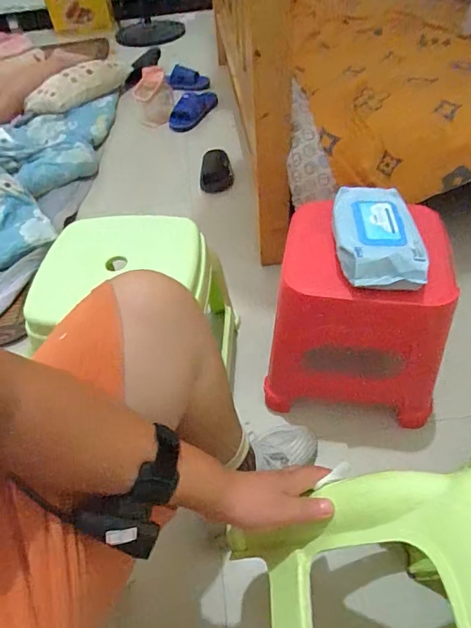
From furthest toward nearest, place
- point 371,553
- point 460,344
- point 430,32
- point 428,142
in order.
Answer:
point 460,344
point 430,32
point 428,142
point 371,553

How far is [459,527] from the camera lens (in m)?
0.326

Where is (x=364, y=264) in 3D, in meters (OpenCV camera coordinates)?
(0.174, -0.067, 0.568)

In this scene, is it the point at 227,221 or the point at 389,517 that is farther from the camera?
the point at 227,221

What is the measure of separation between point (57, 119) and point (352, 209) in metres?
1.546

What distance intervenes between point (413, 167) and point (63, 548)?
0.919 m

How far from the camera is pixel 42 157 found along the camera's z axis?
4.659ft

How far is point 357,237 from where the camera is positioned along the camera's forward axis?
600mm

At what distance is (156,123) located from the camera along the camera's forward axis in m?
1.792

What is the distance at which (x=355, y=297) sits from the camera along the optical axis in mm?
599

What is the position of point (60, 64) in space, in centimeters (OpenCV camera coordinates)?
(-81.1, -115.6, 196.0)

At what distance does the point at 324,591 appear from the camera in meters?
0.633

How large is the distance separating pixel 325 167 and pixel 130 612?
86.3cm

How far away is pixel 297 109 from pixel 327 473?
29.71 inches

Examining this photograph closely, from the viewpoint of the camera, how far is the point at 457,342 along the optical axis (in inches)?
54.89

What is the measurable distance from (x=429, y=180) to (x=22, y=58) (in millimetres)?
1957

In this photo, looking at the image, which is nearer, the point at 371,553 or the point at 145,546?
the point at 145,546

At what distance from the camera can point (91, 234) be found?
0.738 m

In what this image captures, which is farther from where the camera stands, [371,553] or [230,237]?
[230,237]

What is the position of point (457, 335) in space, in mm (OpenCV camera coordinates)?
(729, 70, 1383)

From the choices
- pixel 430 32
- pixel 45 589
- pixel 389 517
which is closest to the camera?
pixel 45 589

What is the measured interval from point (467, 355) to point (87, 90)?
6.099 feet

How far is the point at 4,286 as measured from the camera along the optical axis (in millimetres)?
1084
